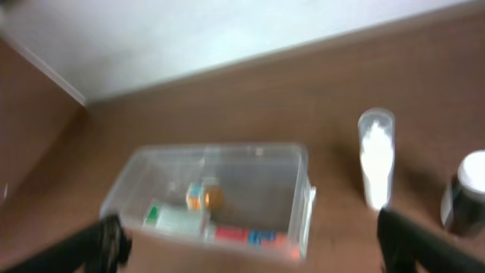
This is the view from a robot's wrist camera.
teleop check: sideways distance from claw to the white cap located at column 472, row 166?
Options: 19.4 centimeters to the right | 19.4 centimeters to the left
19.4 centimeters to the right
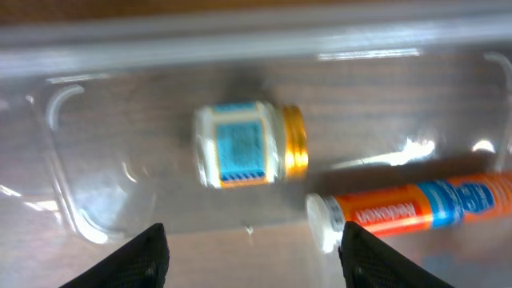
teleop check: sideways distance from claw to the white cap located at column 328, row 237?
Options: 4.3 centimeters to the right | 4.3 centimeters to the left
4.3 centimeters to the right
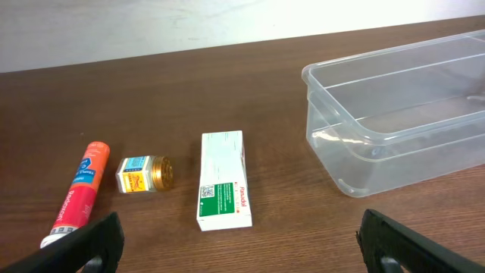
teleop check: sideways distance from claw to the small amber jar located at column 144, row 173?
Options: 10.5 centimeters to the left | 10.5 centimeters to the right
10.5 centimeters to the left
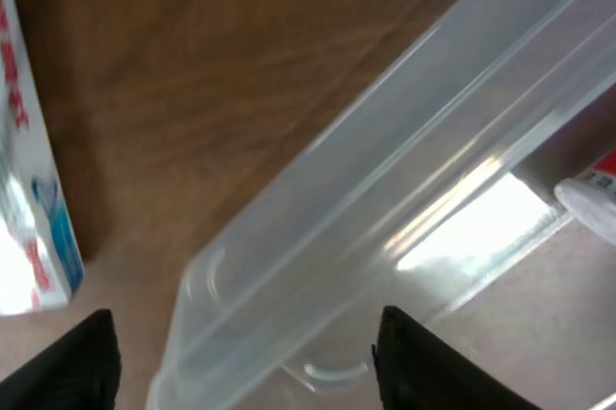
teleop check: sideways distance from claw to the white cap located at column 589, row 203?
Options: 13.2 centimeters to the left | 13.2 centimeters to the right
13.2 centimeters to the right
